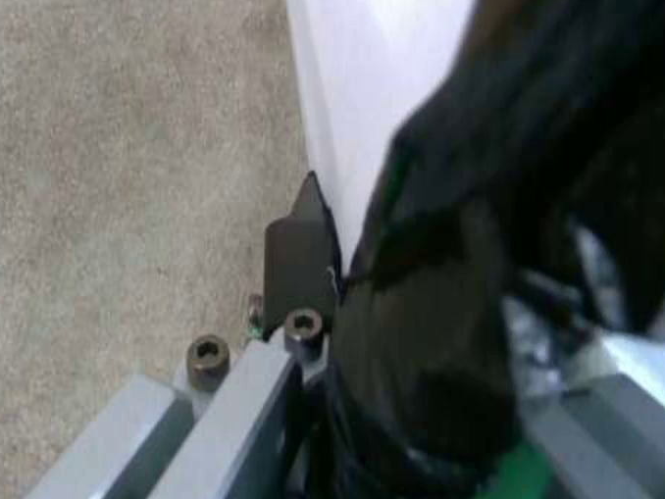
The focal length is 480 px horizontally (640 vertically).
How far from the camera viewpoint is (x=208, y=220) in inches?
13.78

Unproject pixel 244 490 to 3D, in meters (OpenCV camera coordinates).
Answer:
(-0.013, 0.027, 0.072)

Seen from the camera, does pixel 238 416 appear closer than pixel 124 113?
Yes

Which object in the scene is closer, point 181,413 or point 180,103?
point 181,413

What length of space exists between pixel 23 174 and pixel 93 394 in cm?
11.6

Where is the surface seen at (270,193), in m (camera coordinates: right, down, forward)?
(-0.050, -0.034, 0.380)

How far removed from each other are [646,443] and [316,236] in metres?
0.071

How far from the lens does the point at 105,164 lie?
0.984ft

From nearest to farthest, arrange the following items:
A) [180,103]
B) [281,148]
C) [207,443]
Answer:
[207,443] < [180,103] < [281,148]

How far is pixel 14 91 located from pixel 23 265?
0.252 feet

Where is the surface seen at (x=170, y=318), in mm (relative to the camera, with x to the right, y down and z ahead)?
(-117, 37, 337)

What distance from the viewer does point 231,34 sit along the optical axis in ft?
1.153

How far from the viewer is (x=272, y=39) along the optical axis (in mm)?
372

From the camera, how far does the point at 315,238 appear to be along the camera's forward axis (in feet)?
0.394

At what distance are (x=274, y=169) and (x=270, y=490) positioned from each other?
0.312 metres

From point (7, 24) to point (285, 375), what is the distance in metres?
0.271

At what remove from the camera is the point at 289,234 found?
121 mm

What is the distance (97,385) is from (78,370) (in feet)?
0.051

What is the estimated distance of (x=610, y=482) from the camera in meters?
0.069

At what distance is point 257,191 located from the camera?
0.373m

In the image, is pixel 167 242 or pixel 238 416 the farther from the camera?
pixel 167 242

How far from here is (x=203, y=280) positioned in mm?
351

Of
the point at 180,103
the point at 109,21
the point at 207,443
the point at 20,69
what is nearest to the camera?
the point at 207,443
